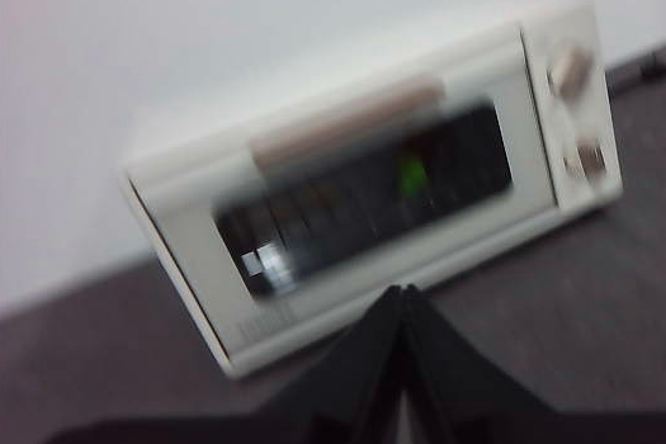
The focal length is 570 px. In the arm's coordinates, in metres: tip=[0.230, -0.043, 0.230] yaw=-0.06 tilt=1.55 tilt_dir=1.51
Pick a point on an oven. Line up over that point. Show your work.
Oven: at (381, 169)
Spot straight below the gripper: below the image
Error right in the image ≈ -0.035 m
Error up in the image ≈ 0.295 m
Image right, in the arm's axes = (cos(yaw), sin(yaw)) = (cos(-0.06), sin(-0.06)) = (0.998, -0.060)
Image up, in the arm's axes = (-sin(yaw), cos(yaw)) = (0.060, 0.998)
Move = error right × image right + error up × image up = -0.035 × (0.998, -0.060) + 0.295 × (0.060, 0.998) = (-0.017, 0.297) m
Target = tip + move = (0.230, -0.043) + (-0.017, 0.297) = (0.213, 0.254) m
Distance to move = √((-0.017)² + 0.297²) = 0.297 m
Already lined up (within 0.02 m)? 0.297 ≥ 0.02, so no
